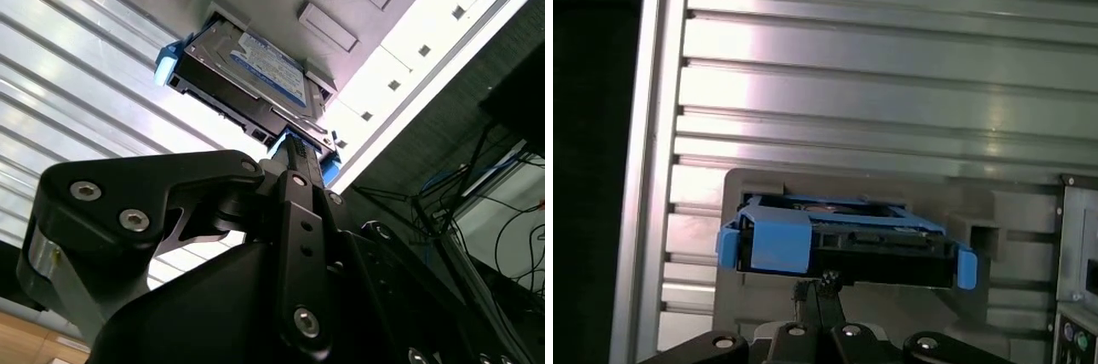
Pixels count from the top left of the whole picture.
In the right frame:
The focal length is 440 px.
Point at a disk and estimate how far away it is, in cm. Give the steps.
Position in the image: (846, 247)
Opposite edges: (722, 229), (975, 253)
Size in the image = √((975 - 722)² + (253 - 229)²) = 254 px
Real size ≈ 11.4 cm
Distance = focal length · real size / size in the image = 440 · 11.4 / 254 = 19.7 cm
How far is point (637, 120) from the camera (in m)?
0.36
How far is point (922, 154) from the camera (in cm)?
36.0
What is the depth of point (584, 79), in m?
1.16
